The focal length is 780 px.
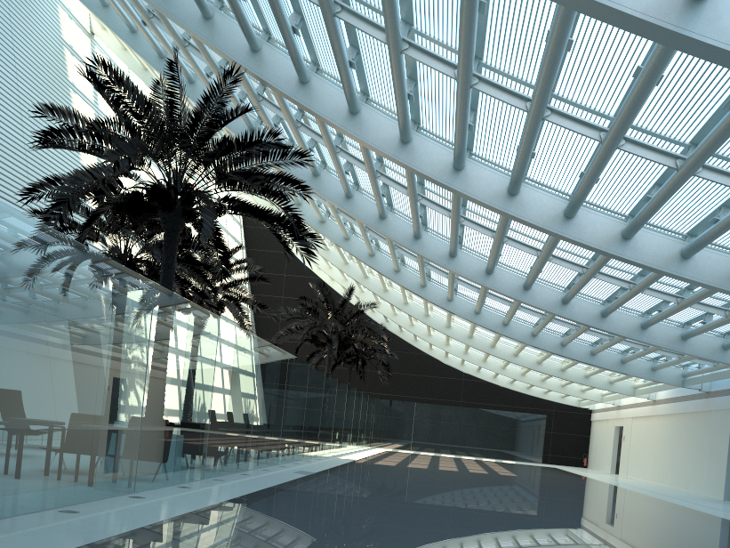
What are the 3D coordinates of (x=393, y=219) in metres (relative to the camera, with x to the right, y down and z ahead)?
(0.69, -1.26, 19.05)

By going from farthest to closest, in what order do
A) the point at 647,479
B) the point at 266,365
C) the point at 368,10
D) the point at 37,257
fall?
1. the point at 647,479
2. the point at 266,365
3. the point at 368,10
4. the point at 37,257

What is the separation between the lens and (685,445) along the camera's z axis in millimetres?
24926

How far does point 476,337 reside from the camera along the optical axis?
30.4 m

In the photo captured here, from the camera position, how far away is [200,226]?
39.5 ft

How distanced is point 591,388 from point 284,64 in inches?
946

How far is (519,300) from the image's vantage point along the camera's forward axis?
723 inches

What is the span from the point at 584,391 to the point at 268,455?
22.4 m

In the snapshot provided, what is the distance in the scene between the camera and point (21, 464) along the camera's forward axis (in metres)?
6.92

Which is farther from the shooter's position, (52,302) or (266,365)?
(266,365)

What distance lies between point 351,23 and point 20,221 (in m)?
5.04

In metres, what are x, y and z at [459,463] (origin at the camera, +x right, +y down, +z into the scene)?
(3.81, 7.60, 30.54)

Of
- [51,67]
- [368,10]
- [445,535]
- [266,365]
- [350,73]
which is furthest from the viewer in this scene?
[51,67]

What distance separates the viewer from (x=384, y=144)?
1300cm

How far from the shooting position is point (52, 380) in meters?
7.46

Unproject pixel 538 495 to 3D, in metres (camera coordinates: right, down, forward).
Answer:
(3.81, 4.81, 16.37)

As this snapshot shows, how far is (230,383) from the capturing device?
44.3 ft

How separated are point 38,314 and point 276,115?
11.7m

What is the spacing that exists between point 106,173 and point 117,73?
1616mm

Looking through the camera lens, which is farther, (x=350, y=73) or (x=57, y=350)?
(x=350, y=73)

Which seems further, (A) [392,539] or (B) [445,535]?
(B) [445,535]

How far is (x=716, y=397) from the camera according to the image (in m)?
22.7

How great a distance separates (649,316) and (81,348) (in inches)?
545
